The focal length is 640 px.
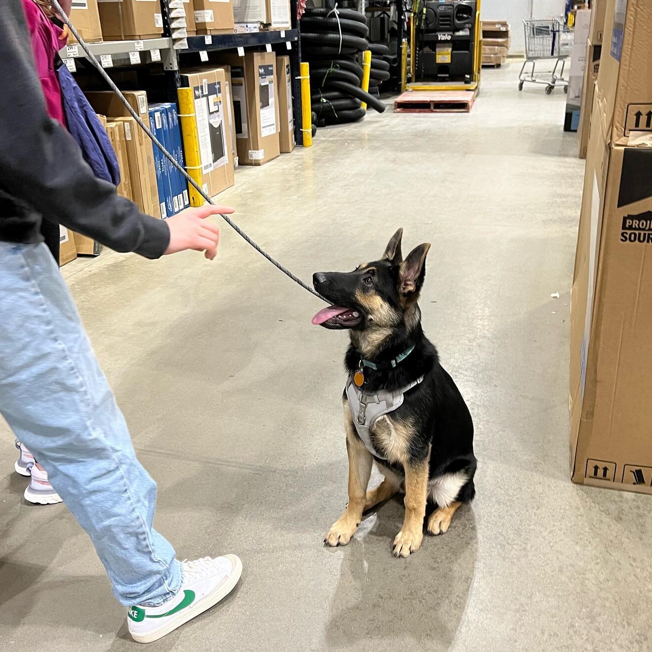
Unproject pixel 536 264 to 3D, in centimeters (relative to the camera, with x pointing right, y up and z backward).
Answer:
(111, 32, -338)

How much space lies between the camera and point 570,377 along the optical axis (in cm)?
232

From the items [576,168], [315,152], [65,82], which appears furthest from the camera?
[315,152]

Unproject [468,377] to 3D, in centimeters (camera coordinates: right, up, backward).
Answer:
(53, -19, -239)

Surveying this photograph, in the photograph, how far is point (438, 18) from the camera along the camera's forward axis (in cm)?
981

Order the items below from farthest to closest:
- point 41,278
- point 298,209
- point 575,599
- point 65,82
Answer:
1. point 298,209
2. point 65,82
3. point 575,599
4. point 41,278

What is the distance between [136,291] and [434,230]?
1.81 metres

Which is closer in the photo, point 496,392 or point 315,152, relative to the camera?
point 496,392

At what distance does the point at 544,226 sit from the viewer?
397cm

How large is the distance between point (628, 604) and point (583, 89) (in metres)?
5.76

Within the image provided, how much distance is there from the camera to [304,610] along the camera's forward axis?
144 cm

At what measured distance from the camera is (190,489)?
1859 millimetres

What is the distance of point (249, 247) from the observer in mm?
3859

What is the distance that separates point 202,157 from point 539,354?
2932 mm

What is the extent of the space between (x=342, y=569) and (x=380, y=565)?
0.31ft

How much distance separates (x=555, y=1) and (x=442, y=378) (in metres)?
16.9

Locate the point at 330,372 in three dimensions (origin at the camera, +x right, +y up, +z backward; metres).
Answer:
(0.02, -0.18, -2.46)

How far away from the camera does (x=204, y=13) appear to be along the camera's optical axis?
444cm

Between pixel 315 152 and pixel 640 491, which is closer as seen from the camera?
pixel 640 491

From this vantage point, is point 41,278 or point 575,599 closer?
point 41,278

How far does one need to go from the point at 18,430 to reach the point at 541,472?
4.73ft

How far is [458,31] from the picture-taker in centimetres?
986

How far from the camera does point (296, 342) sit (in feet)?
8.83
